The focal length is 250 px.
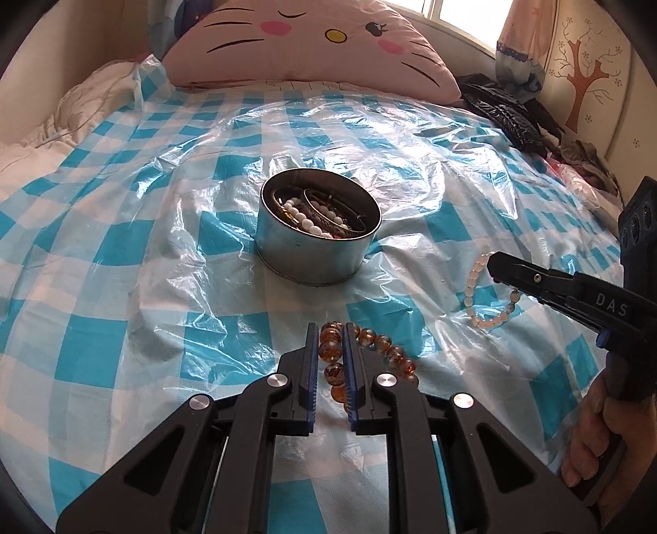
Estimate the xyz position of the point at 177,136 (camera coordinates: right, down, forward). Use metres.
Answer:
(-0.268, -0.235, 0.352)

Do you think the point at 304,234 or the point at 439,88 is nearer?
the point at 304,234

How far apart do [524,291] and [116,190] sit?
38.9 cm

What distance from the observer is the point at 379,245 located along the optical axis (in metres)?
0.237

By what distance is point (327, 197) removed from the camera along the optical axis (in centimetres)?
23.3

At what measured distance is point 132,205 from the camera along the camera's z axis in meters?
0.209

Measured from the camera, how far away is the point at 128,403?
9.3 centimetres

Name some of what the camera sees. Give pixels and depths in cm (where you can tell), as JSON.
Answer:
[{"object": "amber bracelet", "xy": [395, 354]}, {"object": "tin", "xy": [315, 263], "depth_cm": 17.9}]

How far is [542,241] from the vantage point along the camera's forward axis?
10.37 inches

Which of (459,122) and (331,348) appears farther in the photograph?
(459,122)

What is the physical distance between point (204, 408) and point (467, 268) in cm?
24.5

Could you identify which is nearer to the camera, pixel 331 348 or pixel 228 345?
pixel 331 348

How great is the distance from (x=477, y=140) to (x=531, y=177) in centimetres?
18.0

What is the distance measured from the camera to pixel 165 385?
0.099 m

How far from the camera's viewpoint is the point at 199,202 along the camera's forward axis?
0.216 meters

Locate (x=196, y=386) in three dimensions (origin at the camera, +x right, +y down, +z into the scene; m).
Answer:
(-0.064, 0.059, 0.104)

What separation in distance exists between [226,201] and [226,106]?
0.470 meters

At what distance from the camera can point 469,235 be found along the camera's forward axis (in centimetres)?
25.1
